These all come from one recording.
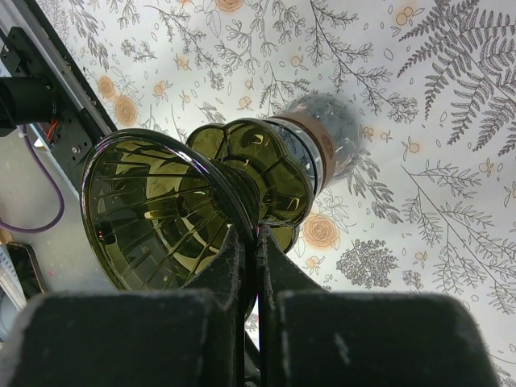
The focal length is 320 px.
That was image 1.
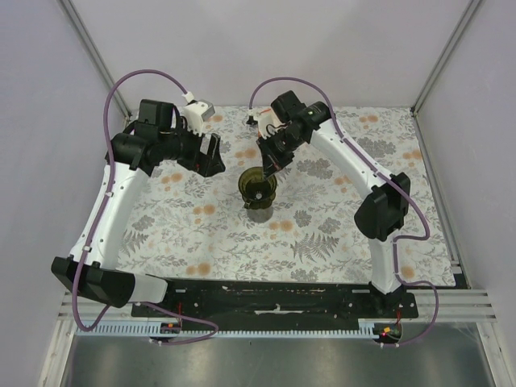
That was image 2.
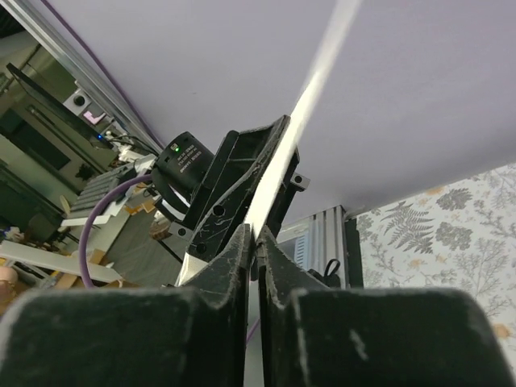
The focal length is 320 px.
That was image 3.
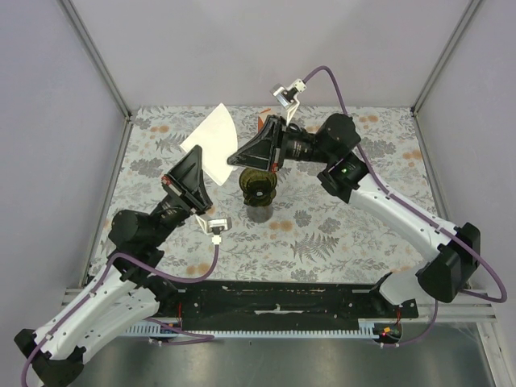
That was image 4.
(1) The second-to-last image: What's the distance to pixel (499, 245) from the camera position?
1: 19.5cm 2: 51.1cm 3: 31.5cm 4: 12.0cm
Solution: 2
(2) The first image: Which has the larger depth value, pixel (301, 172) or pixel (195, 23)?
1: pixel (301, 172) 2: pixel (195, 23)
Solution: 2
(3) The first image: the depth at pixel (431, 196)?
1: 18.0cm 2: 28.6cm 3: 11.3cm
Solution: 2
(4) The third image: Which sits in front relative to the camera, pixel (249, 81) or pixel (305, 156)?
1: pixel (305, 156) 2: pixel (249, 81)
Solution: 2
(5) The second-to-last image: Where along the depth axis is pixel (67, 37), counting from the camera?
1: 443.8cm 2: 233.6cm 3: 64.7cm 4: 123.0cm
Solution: 3
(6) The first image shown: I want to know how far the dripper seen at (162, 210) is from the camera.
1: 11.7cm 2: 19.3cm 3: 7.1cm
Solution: 2
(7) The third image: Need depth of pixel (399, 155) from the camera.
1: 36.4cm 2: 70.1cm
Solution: 2
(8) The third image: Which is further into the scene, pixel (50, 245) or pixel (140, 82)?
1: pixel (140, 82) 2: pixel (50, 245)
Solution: 2
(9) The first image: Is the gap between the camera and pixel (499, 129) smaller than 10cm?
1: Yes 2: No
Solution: 2
